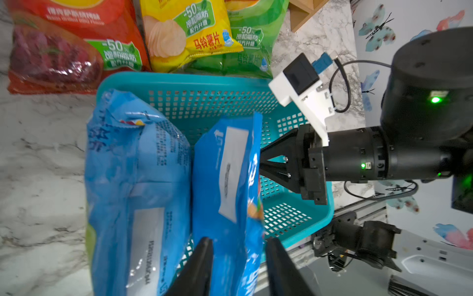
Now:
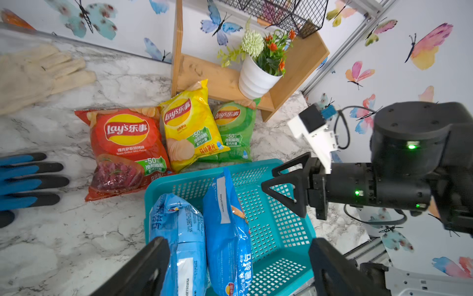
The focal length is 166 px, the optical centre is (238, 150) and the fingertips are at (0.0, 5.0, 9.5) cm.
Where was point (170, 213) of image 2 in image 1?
[126, 128]
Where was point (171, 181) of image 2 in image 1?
[144, 82]
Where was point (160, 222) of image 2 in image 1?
[105, 141]
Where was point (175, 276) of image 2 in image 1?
[126, 234]
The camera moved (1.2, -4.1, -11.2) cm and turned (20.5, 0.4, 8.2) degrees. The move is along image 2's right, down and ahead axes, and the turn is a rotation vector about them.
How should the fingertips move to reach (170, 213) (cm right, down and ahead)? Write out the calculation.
Same point in image 1: (126, 128)
Lens distortion: small
Corrected for the turn = (126, 128) rotated by (-20.5, -0.4, -8.2) degrees = (123, 205)
Shift in x = 123 - 170 = -47 px
Pixels from centre = 123 - 238 = -115 px
Depth = (focal length * move right - pixels from centre * move ahead) / shift = (166 * 1.2 - (-115) * (-11.2)) / (-47) = (199.2 - 1288) / (-47) = -1088.8 / (-47) = 23.2 cm
Right of the camera ~ -9.5 cm
Down from the camera ~ 8.2 cm
From the fingertips = (right, down, depth) - fingertips = (-9.5, 8.2, 23.2) - (0.0, 5.0, 9.5) = (-9.5, 3.2, 13.7) cm
Between the fingers? no
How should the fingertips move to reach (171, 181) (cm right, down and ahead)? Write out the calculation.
Same point in image 1: (144, 82)
Lens distortion: small
Corrected for the turn = (144, 82) rotated by (-20.5, -0.4, -8.2) degrees = (144, 158)
Shift in x = 144 - 171 = -27 px
Pixels from centre = 144 - 238 = -94 px
Depth = (focal length * move right - pixels from centre * move ahead) / shift = (166 * 1.2 - (-94) * (-11.2)) / (-27) = (199.2 - 1052.8) / (-27) = -853.6 / (-27) = 31.6 cm
Right of the camera ~ -12.8 cm
Down from the camera ~ 5.4 cm
From the fingertips = (right, down, depth) - fingertips = (-12.8, 5.4, 31.6) - (0.0, 5.0, 9.5) = (-12.8, 0.4, 22.1) cm
Between the fingers? no
